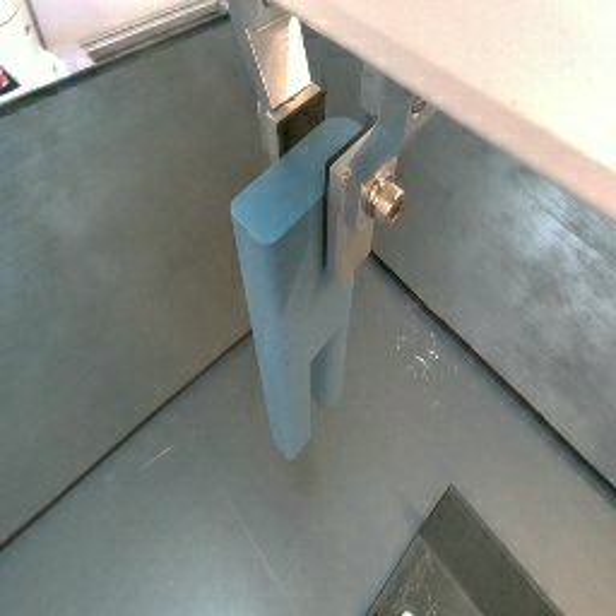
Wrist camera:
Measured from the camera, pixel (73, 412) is three hundred one millimetres away.
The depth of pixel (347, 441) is three hundred thirty-nine millimetres.
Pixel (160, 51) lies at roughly three hundred twenty-three millimetres from the camera.
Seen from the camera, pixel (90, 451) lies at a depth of three hundred nine millimetres.
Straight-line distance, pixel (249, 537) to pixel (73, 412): one hundred sixty-one millimetres.
